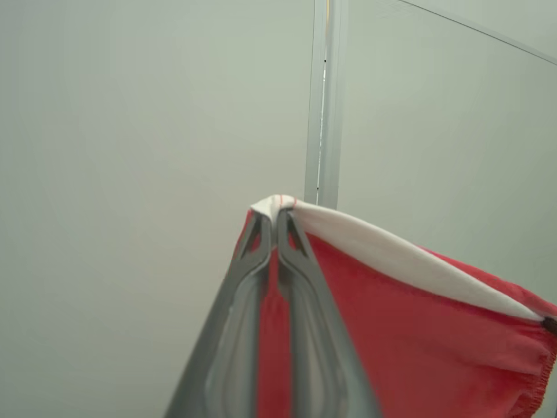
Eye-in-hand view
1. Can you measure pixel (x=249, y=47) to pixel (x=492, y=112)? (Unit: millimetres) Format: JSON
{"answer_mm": 566}
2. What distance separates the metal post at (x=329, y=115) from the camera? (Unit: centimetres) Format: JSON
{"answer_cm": 52.2}
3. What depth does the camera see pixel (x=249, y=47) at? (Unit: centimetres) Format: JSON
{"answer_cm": 46.0}
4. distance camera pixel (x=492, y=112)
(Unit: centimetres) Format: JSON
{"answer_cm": 64.7}
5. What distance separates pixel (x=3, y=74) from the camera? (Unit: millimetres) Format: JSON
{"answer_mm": 329}
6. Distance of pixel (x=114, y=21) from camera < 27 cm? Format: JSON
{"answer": false}
